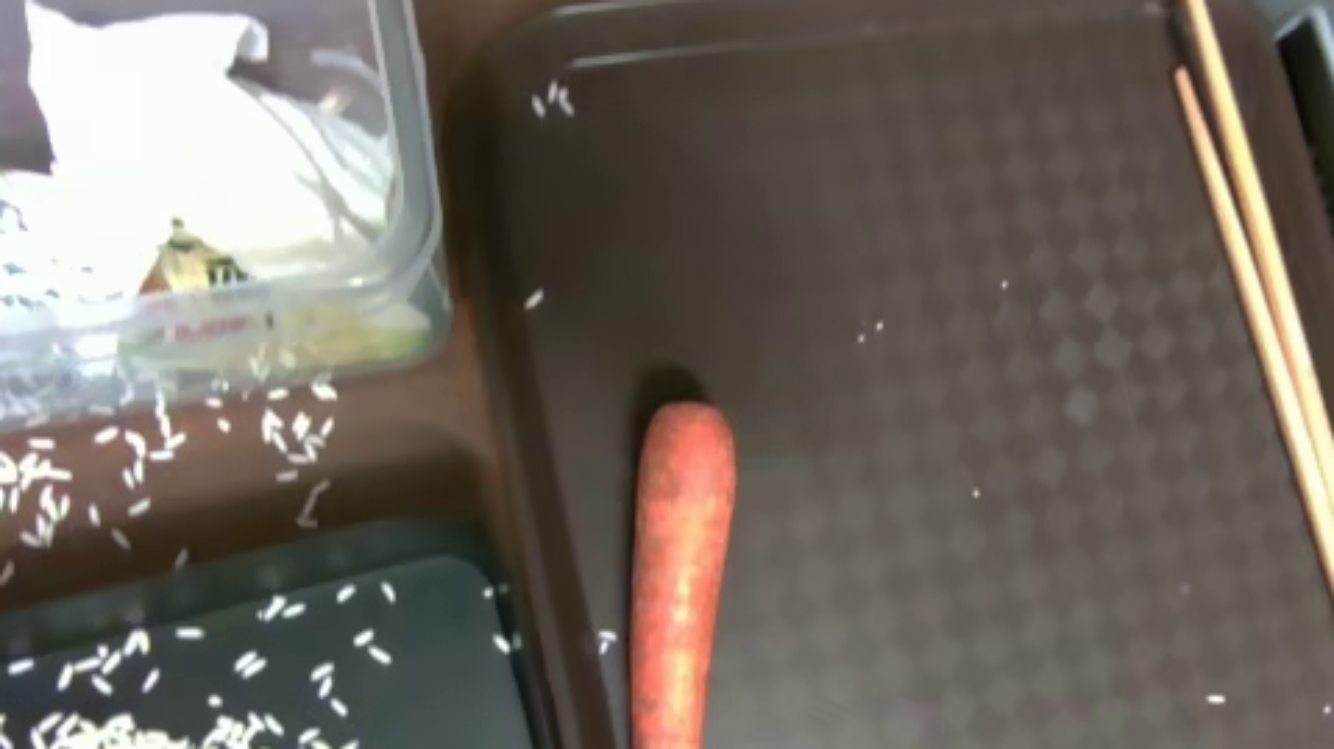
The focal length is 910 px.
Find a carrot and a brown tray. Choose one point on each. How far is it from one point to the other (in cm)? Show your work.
Carrot: at (686, 458), depth: about 26.1 cm
Brown tray: at (853, 224), depth: about 30.9 cm
Offset across the image: about 9.7 cm
Depth offset = 30.9 - 26.1 = 4.8 cm
Total distance = sqrt(offset across the image^2 + depth offset^2) = sqrt(9.7^2 + 4.8^2) = 10.8 cm
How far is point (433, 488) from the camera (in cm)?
27.7
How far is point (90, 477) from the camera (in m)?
0.26
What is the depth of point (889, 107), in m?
0.32
